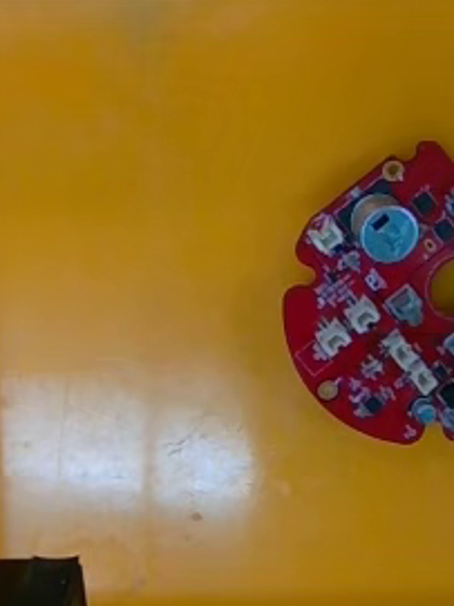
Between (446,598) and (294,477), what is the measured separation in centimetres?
7.6

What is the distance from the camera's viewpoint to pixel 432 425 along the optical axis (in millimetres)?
293

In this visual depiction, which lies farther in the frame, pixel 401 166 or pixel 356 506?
pixel 356 506

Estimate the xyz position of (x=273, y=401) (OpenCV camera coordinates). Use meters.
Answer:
(0.016, 0.031, 0.292)

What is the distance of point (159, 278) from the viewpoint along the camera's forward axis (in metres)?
0.274

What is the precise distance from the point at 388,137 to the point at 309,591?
0.557ft

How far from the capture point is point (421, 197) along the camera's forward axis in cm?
24.9

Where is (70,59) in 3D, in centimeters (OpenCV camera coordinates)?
(-4.4, -6.9, 24.4)

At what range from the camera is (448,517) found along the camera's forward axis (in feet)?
1.020

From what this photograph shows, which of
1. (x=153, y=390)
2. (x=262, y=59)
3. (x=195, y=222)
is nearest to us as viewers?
(x=262, y=59)

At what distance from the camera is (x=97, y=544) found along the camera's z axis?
12.71 inches

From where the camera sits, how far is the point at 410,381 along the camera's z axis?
270mm

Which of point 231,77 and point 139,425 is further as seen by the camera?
point 139,425

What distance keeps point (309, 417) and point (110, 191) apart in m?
0.099

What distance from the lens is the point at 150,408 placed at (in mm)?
296

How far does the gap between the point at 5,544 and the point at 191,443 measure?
0.078 metres

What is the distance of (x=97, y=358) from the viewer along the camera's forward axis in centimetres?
28.8

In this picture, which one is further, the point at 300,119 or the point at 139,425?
the point at 139,425

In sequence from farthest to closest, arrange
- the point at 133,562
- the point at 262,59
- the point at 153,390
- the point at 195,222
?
1. the point at 133,562
2. the point at 153,390
3. the point at 195,222
4. the point at 262,59

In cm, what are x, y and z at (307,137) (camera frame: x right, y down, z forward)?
(2.3, -4.8, 25.0)

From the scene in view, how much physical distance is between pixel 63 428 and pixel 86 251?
2.53 inches

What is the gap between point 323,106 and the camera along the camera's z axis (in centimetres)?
24.6

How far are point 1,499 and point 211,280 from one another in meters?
0.110
